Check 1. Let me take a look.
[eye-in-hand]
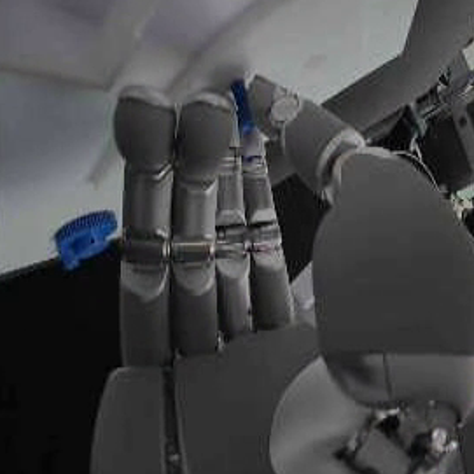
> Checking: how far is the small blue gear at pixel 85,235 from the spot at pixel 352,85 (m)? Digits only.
0.284
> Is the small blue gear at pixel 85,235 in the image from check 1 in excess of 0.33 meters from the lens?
Nope
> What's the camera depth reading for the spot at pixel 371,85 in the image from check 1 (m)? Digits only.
0.223
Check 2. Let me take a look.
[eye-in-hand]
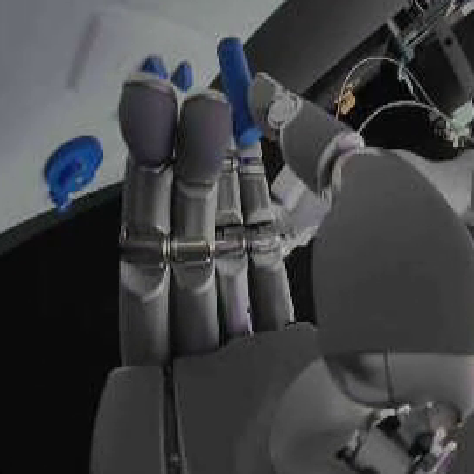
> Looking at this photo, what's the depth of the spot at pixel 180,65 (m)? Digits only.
0.191
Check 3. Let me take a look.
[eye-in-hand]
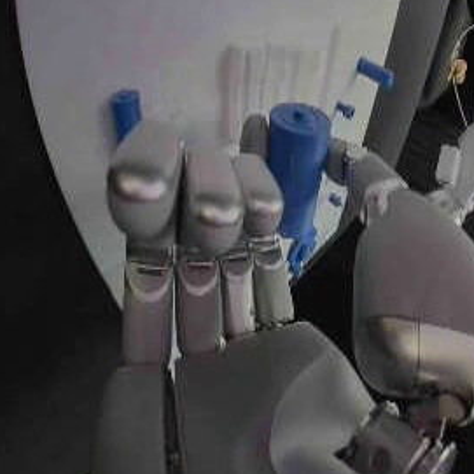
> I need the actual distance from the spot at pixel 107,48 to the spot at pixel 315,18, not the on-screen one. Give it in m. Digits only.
0.149
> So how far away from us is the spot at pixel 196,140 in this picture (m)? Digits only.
0.150
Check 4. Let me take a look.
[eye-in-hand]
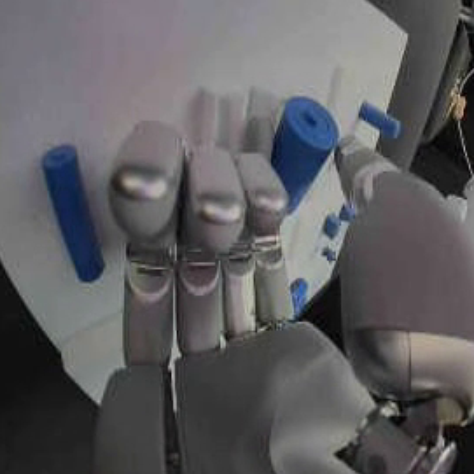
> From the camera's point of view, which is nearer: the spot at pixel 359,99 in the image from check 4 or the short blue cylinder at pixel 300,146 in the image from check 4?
short blue cylinder at pixel 300,146 in the image from check 4
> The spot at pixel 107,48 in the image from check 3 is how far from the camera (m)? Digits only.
0.090
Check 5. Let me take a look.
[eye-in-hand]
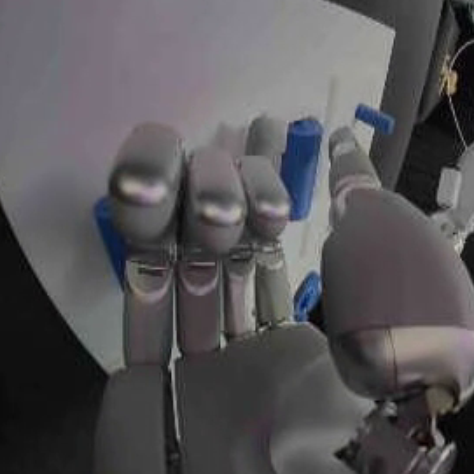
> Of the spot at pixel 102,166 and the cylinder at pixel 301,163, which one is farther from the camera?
cylinder at pixel 301,163
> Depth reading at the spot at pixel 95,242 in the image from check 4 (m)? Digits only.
0.104
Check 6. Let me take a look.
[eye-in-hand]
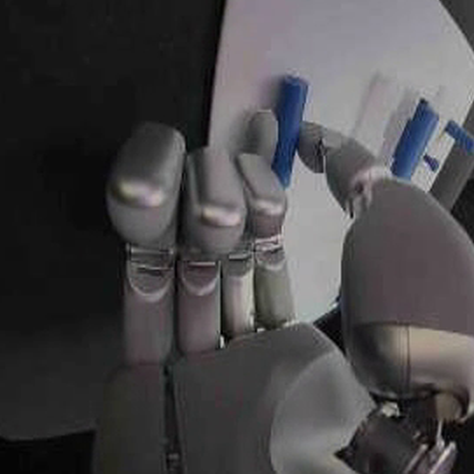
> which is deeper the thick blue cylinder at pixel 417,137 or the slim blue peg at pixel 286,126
thick blue cylinder
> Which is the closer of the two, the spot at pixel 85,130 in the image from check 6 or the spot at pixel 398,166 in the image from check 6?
spot at pixel 85,130 in the image from check 6
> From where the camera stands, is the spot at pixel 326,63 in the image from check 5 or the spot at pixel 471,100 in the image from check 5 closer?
spot at pixel 326,63 in the image from check 5
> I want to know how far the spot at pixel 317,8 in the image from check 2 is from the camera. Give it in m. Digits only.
0.232
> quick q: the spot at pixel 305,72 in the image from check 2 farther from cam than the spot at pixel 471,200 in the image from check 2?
Yep
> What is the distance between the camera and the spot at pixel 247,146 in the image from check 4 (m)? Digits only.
0.139
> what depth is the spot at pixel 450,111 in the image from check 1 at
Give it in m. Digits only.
0.722
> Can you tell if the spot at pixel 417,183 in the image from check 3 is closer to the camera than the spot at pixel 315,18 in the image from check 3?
Nope
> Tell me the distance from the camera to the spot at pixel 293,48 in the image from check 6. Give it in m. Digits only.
0.097
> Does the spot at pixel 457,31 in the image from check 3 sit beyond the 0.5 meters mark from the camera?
Yep
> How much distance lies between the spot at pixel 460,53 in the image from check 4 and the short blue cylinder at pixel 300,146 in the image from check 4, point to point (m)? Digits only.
1.620
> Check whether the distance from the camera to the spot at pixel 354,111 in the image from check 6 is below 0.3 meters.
Yep
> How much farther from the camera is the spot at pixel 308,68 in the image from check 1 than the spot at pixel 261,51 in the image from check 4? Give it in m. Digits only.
0.022
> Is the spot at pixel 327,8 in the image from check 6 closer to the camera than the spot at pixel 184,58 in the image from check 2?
Yep
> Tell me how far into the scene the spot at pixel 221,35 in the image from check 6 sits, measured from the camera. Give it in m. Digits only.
0.085
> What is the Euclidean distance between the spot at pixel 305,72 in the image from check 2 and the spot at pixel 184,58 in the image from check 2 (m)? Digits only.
0.359
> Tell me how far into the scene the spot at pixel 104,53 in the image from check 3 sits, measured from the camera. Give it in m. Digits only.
0.090
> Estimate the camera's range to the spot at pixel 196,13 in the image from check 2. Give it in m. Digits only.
0.150
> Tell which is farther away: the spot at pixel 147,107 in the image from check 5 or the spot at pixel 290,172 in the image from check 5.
spot at pixel 290,172 in the image from check 5
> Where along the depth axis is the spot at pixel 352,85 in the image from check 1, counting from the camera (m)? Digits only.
0.199
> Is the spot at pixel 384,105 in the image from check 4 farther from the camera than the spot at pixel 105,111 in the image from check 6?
Yep
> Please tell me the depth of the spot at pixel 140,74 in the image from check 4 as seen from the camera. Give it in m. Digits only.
0.086
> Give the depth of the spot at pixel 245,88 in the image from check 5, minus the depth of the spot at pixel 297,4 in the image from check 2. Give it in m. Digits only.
-0.088
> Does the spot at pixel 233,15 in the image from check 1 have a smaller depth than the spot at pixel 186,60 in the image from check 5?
Yep
